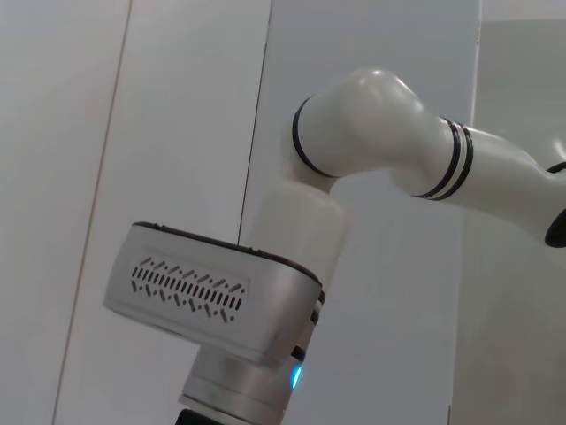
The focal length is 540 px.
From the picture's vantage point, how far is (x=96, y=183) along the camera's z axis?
63.8 cm

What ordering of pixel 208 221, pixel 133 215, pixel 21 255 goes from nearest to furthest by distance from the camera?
1. pixel 21 255
2. pixel 133 215
3. pixel 208 221

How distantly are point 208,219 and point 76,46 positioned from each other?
372 millimetres

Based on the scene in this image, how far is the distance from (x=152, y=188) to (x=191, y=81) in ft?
0.605

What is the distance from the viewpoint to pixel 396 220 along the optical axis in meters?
0.939

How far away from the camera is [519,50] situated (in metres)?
1.944

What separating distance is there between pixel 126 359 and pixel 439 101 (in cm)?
66.3

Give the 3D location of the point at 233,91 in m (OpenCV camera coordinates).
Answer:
(-0.077, -0.215, 0.938)

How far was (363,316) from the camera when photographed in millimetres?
927

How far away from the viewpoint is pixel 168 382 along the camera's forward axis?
82.0cm

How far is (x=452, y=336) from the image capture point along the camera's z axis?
0.895 m

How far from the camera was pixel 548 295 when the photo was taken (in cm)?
180.7

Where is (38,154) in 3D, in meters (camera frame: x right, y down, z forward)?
(-0.243, -0.062, 0.554)

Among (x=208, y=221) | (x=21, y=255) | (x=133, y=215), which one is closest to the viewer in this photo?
(x=21, y=255)

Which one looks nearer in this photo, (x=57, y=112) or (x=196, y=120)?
(x=57, y=112)

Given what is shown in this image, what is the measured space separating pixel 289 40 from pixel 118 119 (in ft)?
1.557

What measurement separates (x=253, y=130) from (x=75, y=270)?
500 millimetres

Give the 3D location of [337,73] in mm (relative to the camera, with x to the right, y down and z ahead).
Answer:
(112, -262, 1002)

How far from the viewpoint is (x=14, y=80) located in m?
0.519

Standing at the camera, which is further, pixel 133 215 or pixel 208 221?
pixel 208 221

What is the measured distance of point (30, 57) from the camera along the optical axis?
1.752 feet

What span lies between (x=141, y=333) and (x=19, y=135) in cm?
32.9
